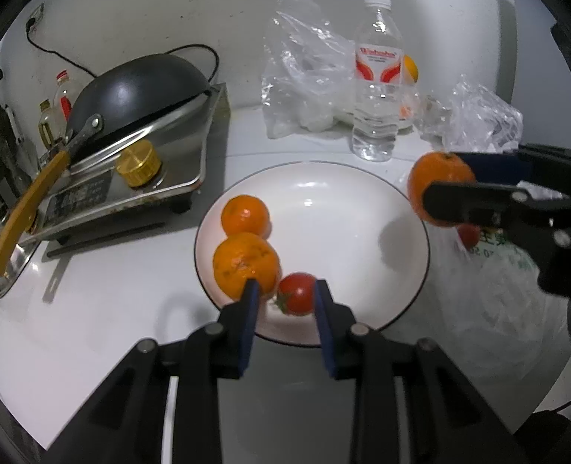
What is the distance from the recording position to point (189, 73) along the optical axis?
29.3 cm

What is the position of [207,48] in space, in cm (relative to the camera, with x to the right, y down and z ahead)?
(-18.2, -42.8, 38.2)

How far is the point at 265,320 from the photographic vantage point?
0.135 metres

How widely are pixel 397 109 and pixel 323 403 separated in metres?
0.304

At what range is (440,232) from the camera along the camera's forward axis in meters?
0.187

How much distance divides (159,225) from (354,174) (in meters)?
0.212

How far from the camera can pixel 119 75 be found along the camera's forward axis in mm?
208

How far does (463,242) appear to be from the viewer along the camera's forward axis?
0.162 m

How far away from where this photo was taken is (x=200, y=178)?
167 millimetres

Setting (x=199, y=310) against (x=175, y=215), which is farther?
(x=175, y=215)

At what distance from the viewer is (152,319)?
0.151 meters

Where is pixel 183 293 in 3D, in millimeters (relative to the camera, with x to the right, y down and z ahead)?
(-83, 50, 168)

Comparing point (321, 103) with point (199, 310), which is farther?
point (321, 103)

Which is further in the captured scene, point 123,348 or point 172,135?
point 172,135

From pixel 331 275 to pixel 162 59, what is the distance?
0.407 meters

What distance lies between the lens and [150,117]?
23.9cm

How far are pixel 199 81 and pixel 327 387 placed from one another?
0.439 meters

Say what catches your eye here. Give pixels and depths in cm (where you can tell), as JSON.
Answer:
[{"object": "black wok", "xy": [136, 89], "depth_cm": 22.2}, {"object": "white plate", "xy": [323, 220], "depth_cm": 20.2}, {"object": "red tomato", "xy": [297, 294], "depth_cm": 12.3}, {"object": "water bottle", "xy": [377, 100]}]
